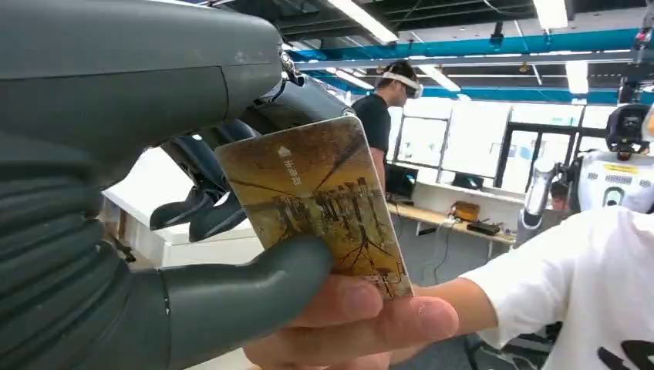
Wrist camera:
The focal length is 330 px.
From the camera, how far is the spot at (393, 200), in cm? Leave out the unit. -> 291.7
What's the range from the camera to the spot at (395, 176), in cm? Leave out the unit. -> 283.8
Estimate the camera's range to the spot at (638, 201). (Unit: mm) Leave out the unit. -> 1323
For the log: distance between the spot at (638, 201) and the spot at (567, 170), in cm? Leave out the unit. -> 29.3
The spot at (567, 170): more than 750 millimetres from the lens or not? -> Yes
